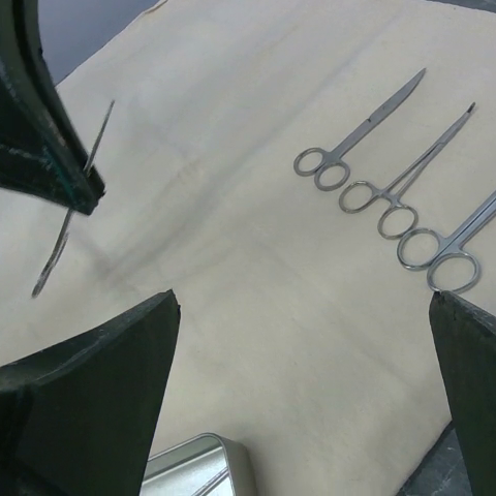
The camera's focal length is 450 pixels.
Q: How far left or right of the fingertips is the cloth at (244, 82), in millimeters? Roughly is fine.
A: left 62
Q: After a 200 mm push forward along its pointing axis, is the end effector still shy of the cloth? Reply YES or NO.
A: YES
